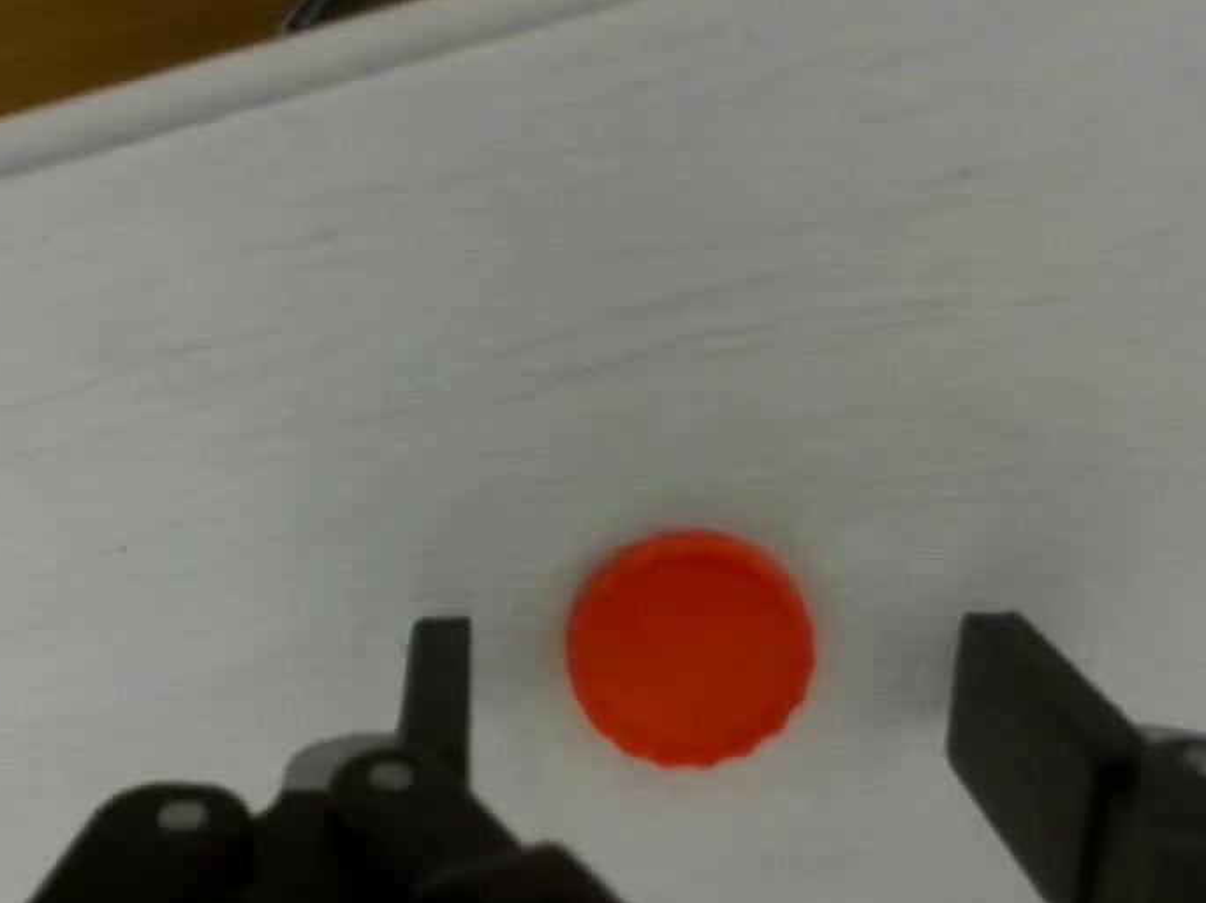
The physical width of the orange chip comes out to 3.3 cm.
